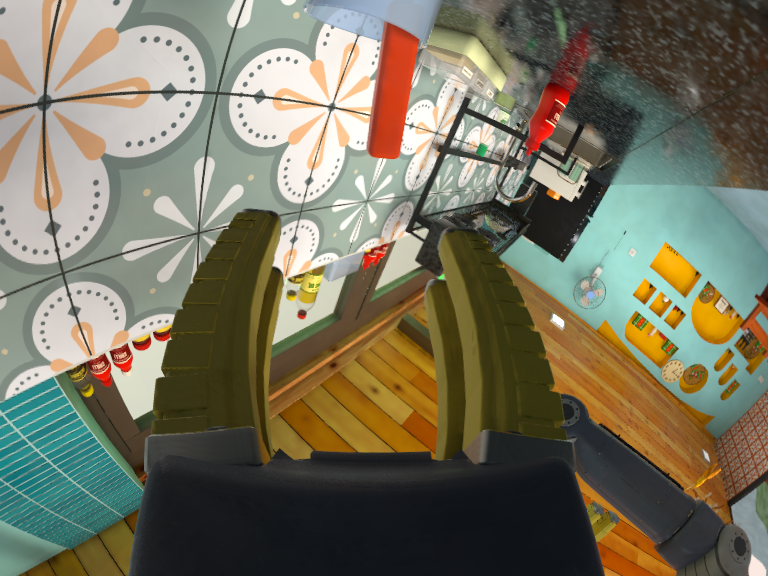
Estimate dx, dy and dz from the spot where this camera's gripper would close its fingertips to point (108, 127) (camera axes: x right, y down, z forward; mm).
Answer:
(-330, -188, 102)

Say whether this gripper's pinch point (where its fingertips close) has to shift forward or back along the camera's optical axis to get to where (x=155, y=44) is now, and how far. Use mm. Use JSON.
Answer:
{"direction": "forward", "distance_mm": 82}

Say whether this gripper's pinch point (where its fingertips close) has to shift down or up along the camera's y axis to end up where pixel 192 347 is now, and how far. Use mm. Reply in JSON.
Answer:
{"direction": "down", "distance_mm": 26}

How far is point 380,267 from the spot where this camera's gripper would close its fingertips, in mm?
1427

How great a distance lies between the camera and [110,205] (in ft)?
1.02

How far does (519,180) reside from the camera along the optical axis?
105.56 inches

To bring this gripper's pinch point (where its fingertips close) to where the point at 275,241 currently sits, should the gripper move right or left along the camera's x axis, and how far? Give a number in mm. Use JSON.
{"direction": "left", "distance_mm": 32}

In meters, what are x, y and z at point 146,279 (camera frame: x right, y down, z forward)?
(-0.403, -0.014, 0.429)

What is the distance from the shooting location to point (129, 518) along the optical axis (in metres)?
0.65

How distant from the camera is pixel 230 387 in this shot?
6.2cm

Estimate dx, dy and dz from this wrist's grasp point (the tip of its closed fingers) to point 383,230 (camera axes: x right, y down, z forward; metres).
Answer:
(0.010, -0.185, 0.919)

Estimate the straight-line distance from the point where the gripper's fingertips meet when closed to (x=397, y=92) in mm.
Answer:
130

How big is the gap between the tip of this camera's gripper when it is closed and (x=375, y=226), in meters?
0.88

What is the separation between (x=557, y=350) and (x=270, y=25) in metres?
3.18

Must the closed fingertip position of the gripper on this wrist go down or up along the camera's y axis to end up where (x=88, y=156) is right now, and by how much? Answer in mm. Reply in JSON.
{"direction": "up", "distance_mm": 153}

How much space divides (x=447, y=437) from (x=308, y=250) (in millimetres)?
740

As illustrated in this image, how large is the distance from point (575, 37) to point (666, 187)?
12.626 ft

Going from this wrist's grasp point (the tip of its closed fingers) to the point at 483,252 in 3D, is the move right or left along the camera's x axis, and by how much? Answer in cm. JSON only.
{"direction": "right", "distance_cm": 5.3}

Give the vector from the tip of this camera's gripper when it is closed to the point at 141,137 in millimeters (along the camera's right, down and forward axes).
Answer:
(-309, -188, 151)

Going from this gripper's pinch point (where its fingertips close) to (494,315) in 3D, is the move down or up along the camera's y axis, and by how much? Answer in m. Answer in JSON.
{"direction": "down", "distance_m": 0.020}
